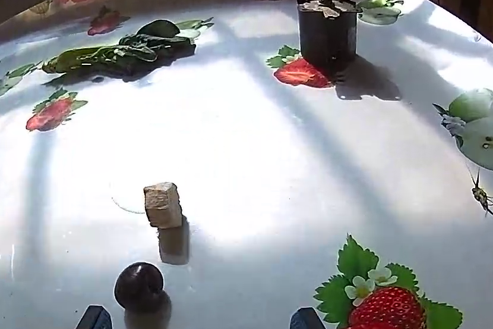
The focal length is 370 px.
If the beige chunk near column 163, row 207 were slid sideways to the nearer side edge of the photo, which edge would it reach, left or right?
A. right
B. left
Answer: B. left
If the camera pans left, does the beige chunk leave the frame later or earlier than whatever is at the centre right now?
A. later
B. earlier
Answer: A. later
